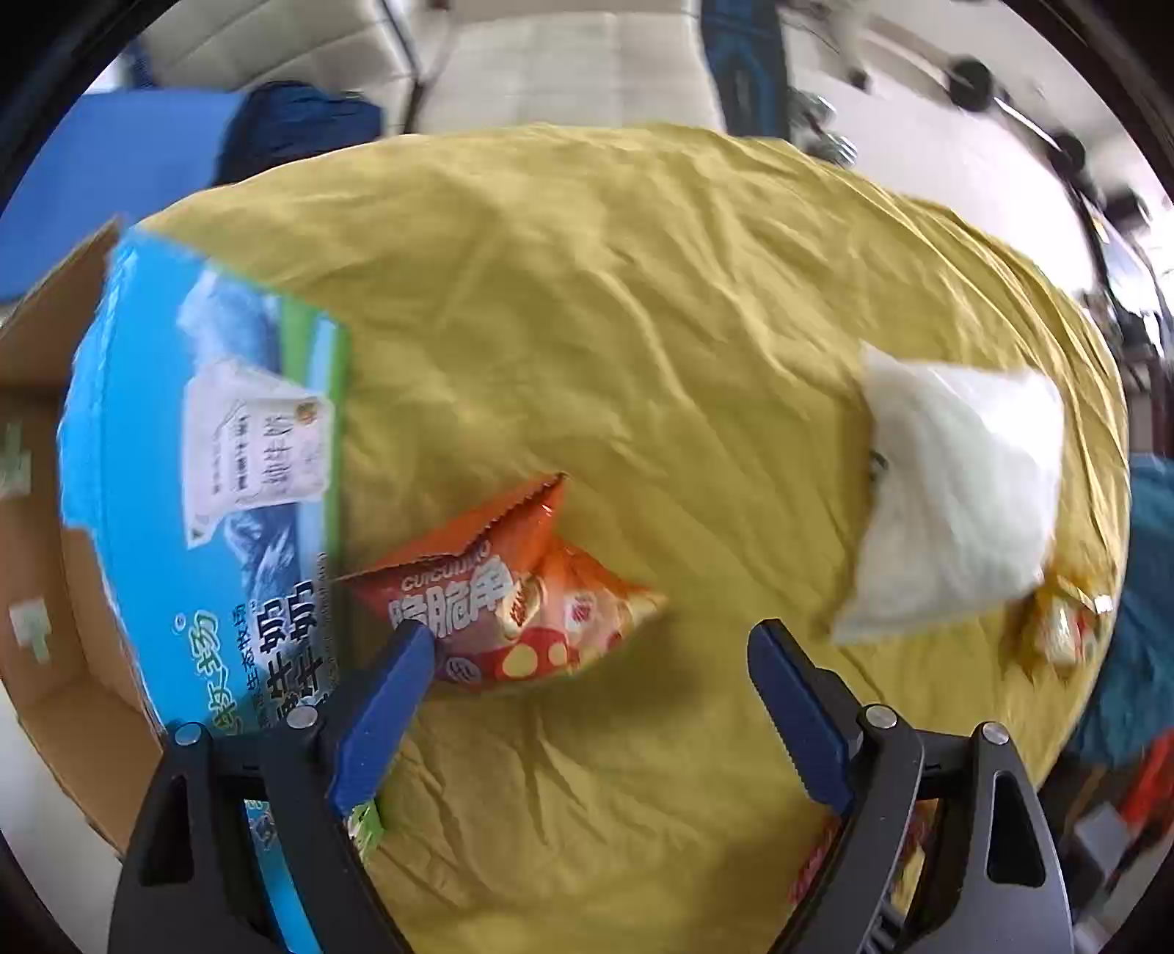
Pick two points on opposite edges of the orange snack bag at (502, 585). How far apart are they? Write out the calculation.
Actual size ~ 5.0 cm
Edges: (464, 513), (550, 674)
Size in pixels = sqrt((550 - 464)**2 + (674 - 513)**2) = 183 px
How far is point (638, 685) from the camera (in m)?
0.153
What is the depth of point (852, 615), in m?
0.140
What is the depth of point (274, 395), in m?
0.101
